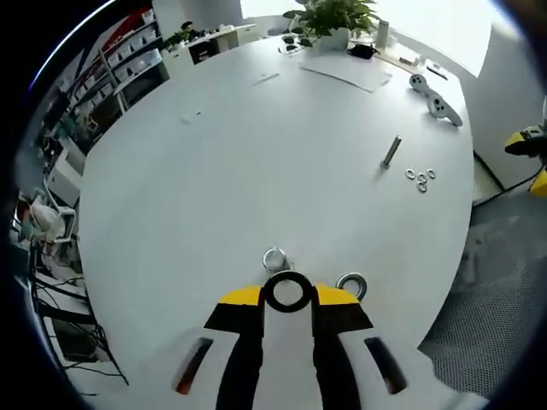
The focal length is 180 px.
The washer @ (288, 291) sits 7.3 inches from the camera.
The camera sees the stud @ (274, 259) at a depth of 5.4 inches.
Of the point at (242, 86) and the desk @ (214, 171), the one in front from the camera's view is the desk @ (214, 171).
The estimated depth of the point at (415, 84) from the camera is 14.4 inches.
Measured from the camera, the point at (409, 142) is 10.7 inches away.
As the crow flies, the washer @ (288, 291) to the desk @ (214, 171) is 8.2 inches.
